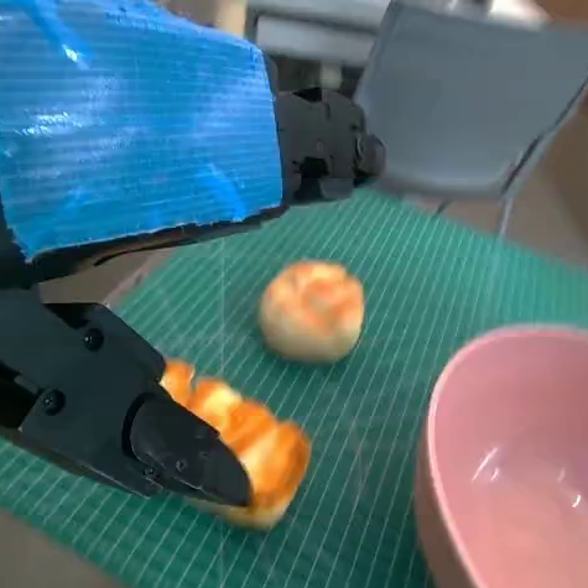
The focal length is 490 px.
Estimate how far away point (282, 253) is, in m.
0.427
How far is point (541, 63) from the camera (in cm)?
83.5
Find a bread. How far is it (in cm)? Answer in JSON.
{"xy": [312, 303], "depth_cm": 33.2}
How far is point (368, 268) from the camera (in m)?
0.431
